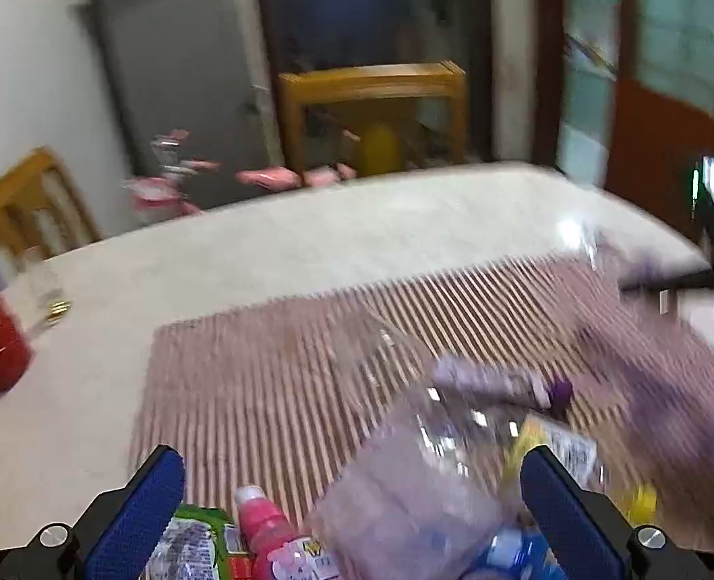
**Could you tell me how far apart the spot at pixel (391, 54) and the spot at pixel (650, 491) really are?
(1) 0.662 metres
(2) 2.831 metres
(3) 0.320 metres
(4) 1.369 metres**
(2)

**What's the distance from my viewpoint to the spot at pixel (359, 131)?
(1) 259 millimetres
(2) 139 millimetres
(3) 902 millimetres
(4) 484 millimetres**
(3)

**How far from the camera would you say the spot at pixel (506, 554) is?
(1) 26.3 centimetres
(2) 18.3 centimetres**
(2)

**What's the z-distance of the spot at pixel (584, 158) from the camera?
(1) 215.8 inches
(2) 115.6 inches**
(2)

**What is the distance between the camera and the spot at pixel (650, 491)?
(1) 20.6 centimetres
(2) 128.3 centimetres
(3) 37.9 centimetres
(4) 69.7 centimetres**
(1)

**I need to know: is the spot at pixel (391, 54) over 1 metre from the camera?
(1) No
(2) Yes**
(2)

